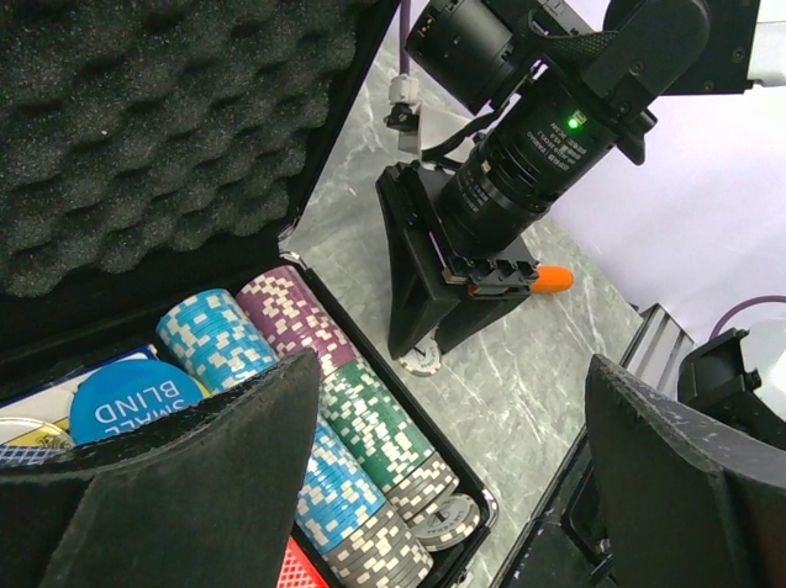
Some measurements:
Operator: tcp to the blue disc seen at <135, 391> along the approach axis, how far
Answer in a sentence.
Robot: The approach-axis offset between the TCP and the blue disc seen at <135, 391> is 29 mm.
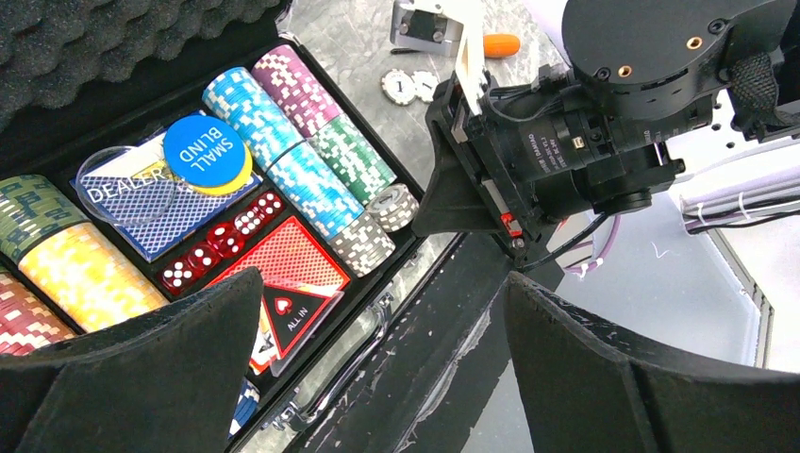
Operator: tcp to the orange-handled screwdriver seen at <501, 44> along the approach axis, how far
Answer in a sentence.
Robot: The approach-axis offset between the TCP and the orange-handled screwdriver seen at <501, 44> is 412 mm.
